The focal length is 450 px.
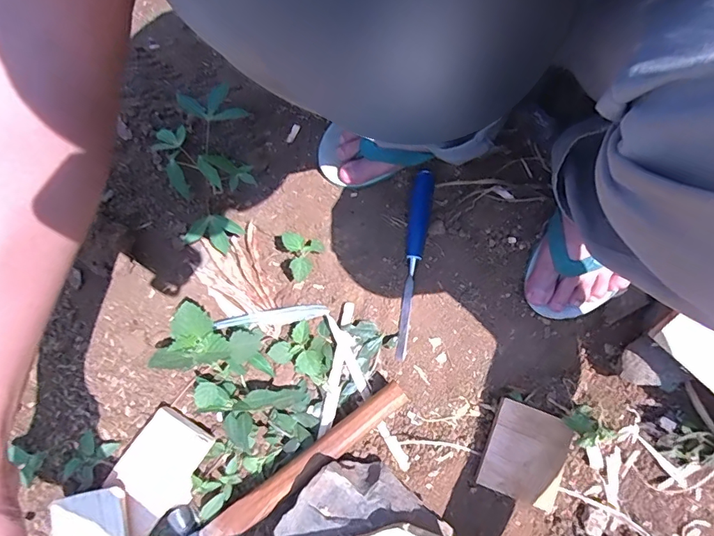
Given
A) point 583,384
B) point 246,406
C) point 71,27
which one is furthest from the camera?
point 583,384

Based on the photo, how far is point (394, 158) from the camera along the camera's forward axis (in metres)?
0.55

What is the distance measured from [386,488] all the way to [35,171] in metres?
0.39

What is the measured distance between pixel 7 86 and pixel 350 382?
0.40 meters

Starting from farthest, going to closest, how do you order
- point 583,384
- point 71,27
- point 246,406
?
point 583,384 → point 246,406 → point 71,27

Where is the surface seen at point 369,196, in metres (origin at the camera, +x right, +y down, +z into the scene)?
(0.015, -0.088, 0.560)

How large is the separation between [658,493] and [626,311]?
196mm

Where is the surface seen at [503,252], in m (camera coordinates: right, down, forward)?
(0.179, -0.019, 0.553)

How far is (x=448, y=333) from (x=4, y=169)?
0.45 metres

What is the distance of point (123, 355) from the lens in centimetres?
49.6

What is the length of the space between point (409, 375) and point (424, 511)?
14.2cm

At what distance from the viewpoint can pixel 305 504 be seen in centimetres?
42.9

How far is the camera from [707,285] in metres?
0.18

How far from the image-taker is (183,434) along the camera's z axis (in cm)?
48.0

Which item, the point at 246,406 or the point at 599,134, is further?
the point at 246,406

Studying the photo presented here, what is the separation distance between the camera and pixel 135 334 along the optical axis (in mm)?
496

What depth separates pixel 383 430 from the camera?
1.650ft

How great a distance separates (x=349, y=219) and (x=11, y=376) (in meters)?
0.36

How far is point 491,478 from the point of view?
1.576 ft

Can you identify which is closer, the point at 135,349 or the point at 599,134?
the point at 599,134

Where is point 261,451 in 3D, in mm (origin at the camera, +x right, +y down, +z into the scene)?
(-107, 205, 505)

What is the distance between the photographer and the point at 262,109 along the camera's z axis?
56.4 centimetres
